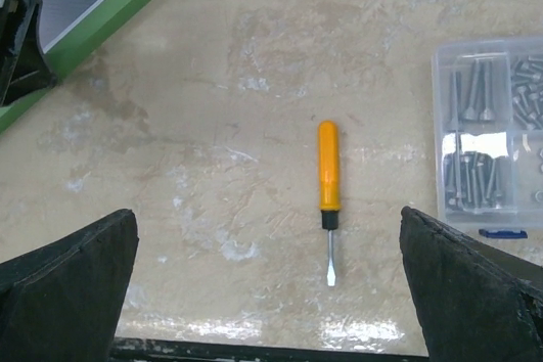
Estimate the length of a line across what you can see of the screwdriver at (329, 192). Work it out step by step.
Actual span ≈ 13.3 cm
Endpoints: (327, 121), (332, 285)
Apparent span = √((332 - 327)² + (285 - 121)²) = 164 px
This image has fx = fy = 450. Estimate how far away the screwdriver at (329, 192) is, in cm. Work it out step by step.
Depth = focal length · actual span / apparent span = 450 · 13.3 / 164 = 36.5 cm
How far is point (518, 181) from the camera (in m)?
0.330
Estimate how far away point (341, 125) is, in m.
0.376
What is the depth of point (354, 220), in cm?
36.6
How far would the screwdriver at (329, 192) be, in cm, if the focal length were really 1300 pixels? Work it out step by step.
Depth = focal length · actual span / apparent span = 1300 · 13.3 / 164 = 105.4 cm
